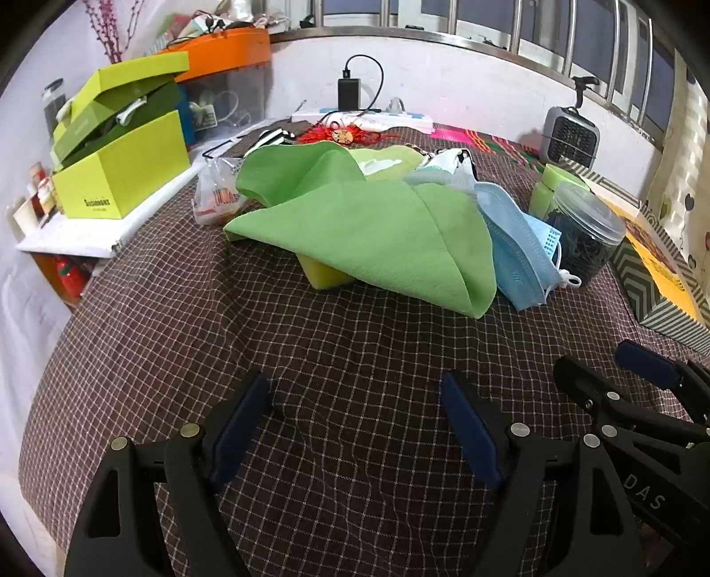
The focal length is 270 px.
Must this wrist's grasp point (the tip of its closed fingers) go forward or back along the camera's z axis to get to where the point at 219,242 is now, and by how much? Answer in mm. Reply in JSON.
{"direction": "forward", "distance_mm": 39}

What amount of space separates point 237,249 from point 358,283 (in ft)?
0.286

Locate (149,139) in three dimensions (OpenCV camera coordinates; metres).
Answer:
(-0.257, -0.202, 0.224)

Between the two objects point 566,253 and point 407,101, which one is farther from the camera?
point 407,101

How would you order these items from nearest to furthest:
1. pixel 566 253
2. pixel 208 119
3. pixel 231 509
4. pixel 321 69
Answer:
pixel 231 509, pixel 566 253, pixel 208 119, pixel 321 69

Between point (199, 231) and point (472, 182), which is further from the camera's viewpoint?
point (199, 231)

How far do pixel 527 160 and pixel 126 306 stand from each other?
0.602 m

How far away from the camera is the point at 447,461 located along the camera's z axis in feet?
0.306

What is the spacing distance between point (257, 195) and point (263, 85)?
56.3cm

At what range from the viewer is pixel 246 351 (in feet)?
0.416

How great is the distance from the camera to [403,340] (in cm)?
13.2

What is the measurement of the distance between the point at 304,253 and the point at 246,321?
54 millimetres

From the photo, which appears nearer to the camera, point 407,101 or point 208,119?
point 208,119

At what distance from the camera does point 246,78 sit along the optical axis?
0.376 metres

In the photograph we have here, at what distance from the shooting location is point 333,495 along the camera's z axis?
3.33 inches

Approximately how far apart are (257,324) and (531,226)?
7.35 inches

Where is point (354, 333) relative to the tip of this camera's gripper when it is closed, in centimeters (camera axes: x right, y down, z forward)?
(0.0, -1.9, 0.4)

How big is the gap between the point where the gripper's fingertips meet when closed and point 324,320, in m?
0.030

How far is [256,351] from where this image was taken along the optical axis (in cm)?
12.7

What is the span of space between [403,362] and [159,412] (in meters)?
0.124

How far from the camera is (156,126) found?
0.226 m

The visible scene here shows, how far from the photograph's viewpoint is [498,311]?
0.471 ft

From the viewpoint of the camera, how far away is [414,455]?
0.096m

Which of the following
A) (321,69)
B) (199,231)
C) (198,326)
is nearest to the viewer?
(198,326)

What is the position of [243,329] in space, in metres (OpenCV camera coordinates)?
(-0.058, 0.015, 0.135)

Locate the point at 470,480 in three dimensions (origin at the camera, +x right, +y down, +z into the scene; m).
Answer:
(0.048, 0.074, 0.087)

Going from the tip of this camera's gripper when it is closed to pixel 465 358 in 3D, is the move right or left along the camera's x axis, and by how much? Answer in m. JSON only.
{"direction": "right", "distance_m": 0.055}
